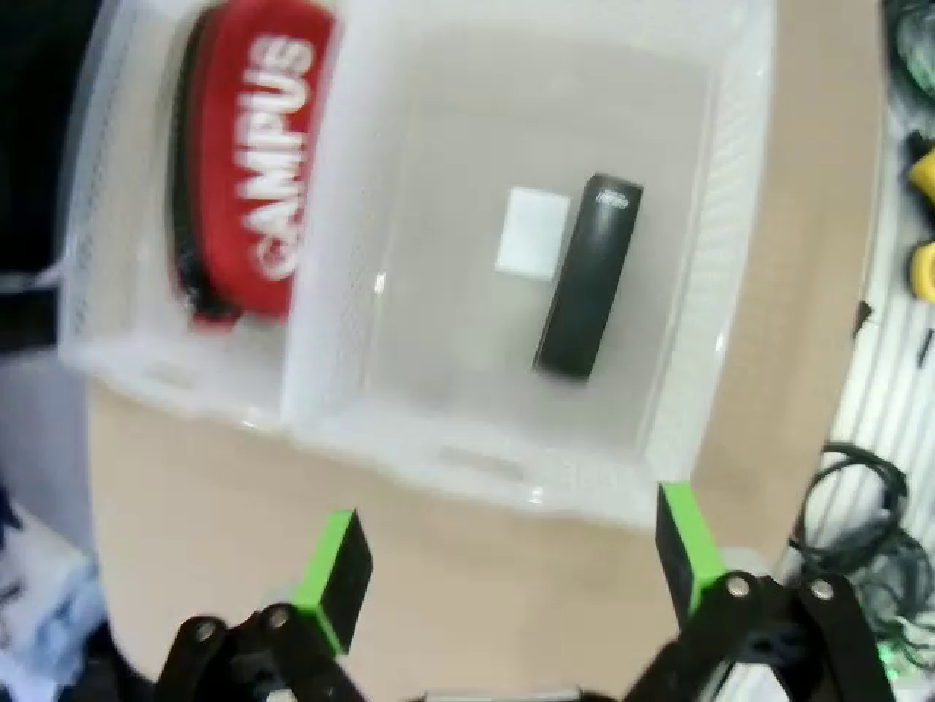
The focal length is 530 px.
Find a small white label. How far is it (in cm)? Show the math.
Location: (536, 212)
Edge pixels: (524, 275), (541, 191)
Apparent size = sqrt((541 - 524)^2 + (275 - 191)^2) = 86 px
Physical size ≈ 5.3 cm
Distance = focal length * physical size / apparent size = 530 * 5.3 / 86 = 32.7 cm
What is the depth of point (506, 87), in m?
0.297
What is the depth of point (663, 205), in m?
0.294
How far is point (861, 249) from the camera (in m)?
0.273
